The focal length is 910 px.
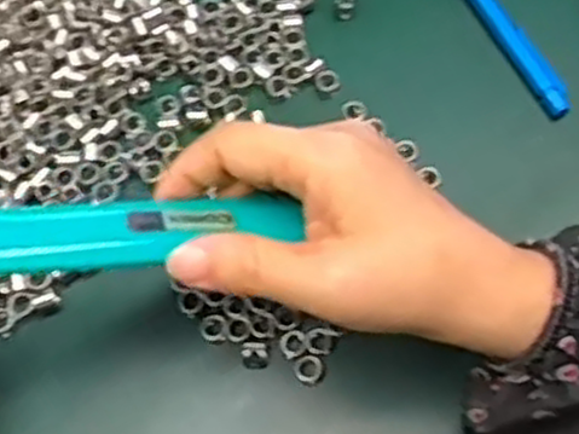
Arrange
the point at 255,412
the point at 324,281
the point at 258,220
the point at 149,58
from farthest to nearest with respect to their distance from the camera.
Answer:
the point at 149,58
the point at 255,412
the point at 258,220
the point at 324,281

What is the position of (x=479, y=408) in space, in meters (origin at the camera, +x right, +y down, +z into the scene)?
(0.069, 0.069, 0.330)

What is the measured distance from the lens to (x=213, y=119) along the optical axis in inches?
16.40

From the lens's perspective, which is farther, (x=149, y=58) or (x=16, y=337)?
(x=149, y=58)

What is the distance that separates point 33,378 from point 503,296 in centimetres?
19.4

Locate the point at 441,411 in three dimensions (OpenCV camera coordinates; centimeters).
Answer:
(6.1, 7.7, 36.3)

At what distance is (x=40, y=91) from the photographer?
42.0 cm

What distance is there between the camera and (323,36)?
534 mm

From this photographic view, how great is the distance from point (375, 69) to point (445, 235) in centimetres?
25.9

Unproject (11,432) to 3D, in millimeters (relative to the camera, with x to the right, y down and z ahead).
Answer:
(-107, 83, 371)

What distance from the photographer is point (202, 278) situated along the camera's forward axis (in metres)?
0.296

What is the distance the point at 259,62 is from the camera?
0.425 metres

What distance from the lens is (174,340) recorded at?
0.379 metres

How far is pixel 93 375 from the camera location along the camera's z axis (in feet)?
1.229

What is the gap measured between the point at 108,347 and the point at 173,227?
0.308 feet

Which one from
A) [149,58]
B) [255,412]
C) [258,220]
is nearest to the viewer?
[258,220]

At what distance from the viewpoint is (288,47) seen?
42.7cm

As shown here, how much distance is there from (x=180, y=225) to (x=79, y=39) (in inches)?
6.53

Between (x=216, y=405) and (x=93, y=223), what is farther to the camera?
(x=216, y=405)

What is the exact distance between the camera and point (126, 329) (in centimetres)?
38.1

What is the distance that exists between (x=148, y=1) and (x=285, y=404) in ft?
0.664

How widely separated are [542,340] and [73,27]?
0.266m
